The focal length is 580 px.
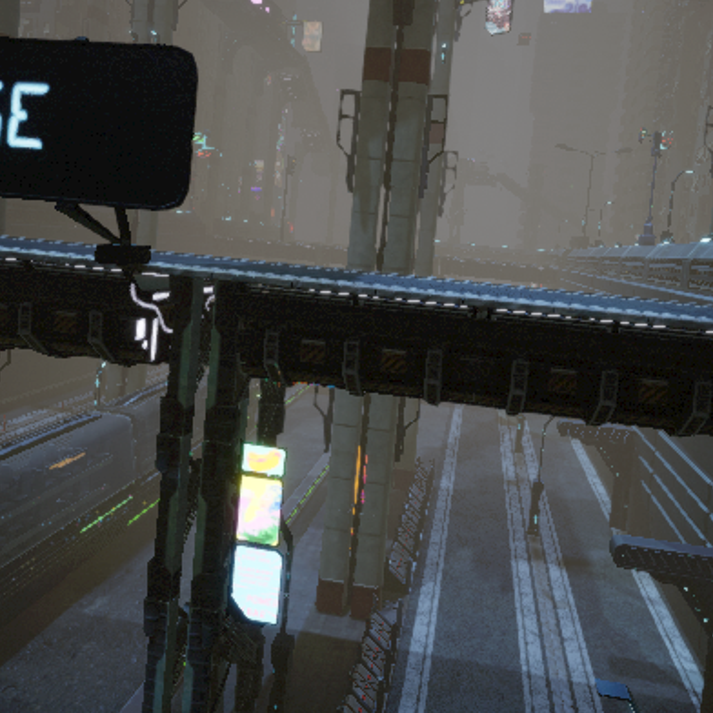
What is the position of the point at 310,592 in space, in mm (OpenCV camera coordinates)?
(-1537, 8237, 22897)

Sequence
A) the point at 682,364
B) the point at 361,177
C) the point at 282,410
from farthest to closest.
the point at 361,177 > the point at 282,410 > the point at 682,364

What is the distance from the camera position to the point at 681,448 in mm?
22536

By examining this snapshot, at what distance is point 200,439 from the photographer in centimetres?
3153

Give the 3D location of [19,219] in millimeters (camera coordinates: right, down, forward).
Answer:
(-22944, -9777, 40828)

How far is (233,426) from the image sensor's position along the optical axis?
10.7 meters

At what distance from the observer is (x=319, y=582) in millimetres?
21618

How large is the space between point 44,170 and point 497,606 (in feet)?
68.9

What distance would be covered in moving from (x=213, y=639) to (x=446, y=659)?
35.7 ft

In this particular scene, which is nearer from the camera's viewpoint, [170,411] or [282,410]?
[170,411]

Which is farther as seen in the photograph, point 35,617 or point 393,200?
point 35,617

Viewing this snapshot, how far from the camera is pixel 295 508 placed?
30.2 m

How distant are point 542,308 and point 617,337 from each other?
1459 mm

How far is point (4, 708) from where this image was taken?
18864 mm

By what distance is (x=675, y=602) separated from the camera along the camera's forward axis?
22522mm

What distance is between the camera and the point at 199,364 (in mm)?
11564

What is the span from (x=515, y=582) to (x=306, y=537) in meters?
8.84

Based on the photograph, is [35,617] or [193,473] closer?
[193,473]

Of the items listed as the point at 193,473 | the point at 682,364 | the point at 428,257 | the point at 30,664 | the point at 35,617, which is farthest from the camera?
the point at 428,257

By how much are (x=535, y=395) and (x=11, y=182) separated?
805 centimetres

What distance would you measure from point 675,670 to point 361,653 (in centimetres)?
1035

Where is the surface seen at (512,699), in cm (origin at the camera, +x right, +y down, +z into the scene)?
(462, 969, 1832)

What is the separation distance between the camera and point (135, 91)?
23.3 ft
